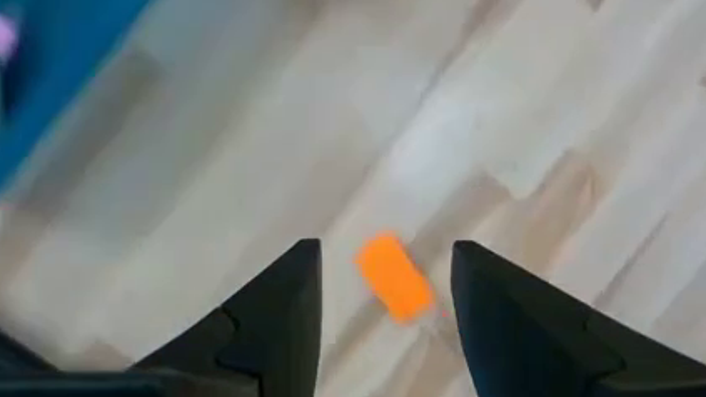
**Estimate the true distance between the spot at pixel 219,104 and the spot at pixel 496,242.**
They're about 208 millimetres apart.

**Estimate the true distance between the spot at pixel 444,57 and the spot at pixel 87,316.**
They're about 291 millimetres apart.

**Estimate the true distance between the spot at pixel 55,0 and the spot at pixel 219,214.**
They're about 167 millimetres apart.

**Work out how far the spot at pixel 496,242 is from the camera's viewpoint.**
It's 375 millimetres away.

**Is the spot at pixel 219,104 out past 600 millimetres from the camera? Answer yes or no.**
No

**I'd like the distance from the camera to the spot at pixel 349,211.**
362 millimetres or so.

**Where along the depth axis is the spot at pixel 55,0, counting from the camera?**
About 321 millimetres from the camera.

